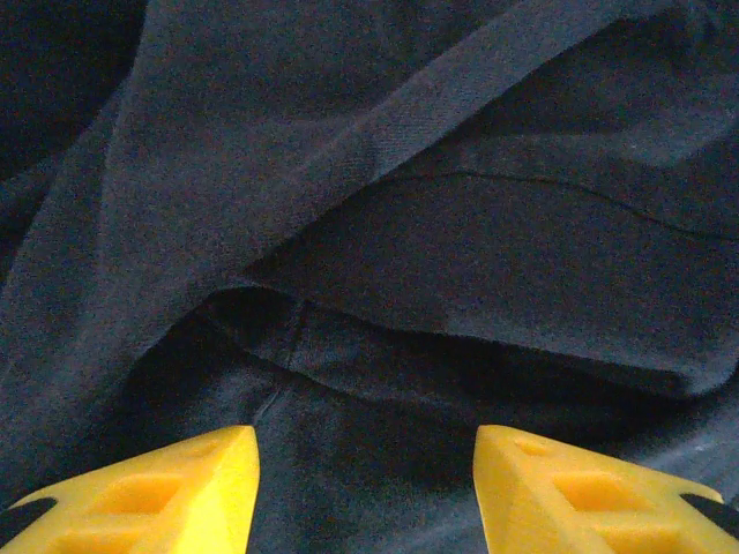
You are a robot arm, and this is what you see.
(1) If I'm looking through this camera, how far away is pixel 573,493? Use a full sentence.
Solution: The camera sees pixel 573,493 at a depth of 7.1 centimeters.
(2) Can you tell how far the t-shirt at 439,208 is from the camera? Use a full sentence.
Solution: The camera sees the t-shirt at 439,208 at a depth of 9.7 centimeters.
(3) How far off is pixel 531,176 from whoever took this picture? Use a full sentence.
Solution: The distance from the camera to pixel 531,176 is 10.0 centimeters.
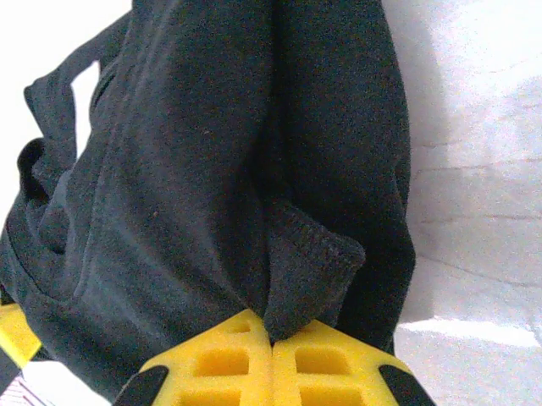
(4) If I'm looking through this camera, how far away is the shirt at 212,170? Use a full sentence.
Solution: The camera sees the shirt at 212,170 at a depth of 8.3 centimeters.
(5) Can you tell how far pixel 383,205 is from the camera? Use a full sentence.
Solution: The camera sees pixel 383,205 at a depth of 9.9 centimeters.
(6) How far off is pixel 189,352 from whoever took this picture? Use a full sentence.
Solution: The distance from the camera to pixel 189,352 is 6.9 centimeters.
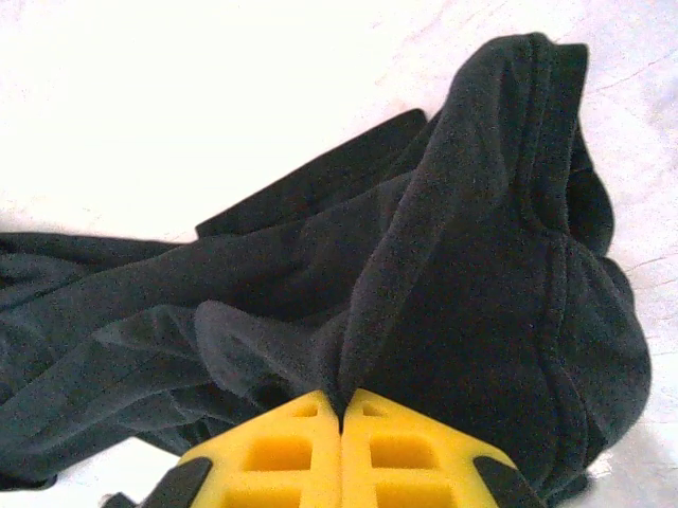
(7) If I'm looking through this camera, how far away is the t-shirt at 477,264? Use a full sentence.
Solution: The camera sees the t-shirt at 477,264 at a depth of 16.4 centimeters.
(8) Can you tell how far pixel 629,112 is from the camera? Use a full sentence.
Solution: The camera sees pixel 629,112 at a depth of 19.6 centimeters.
(9) How far off is the bright tabletop at 212,106 from whoever took this picture? Use a full sentence.
Solution: The distance from the camera to the bright tabletop at 212,106 is 29.3 centimeters.
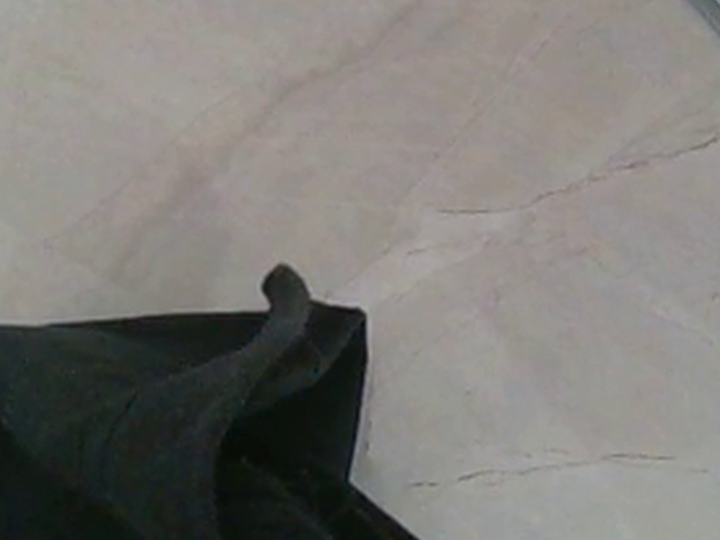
(10) If I'm looking through this camera, how far away is pixel 713,388? Use a full sentence.
Solution: The camera sees pixel 713,388 at a depth of 30.6 centimeters.
(11) Can you tell how far pixel 625,292 is from the camera? Use a full sentence.
Solution: The camera sees pixel 625,292 at a depth of 31.6 centimeters.
(12) How far off is pixel 632,110 from whoever took this picture? Use a full sentence.
Solution: The distance from the camera to pixel 632,110 is 33.4 centimeters.
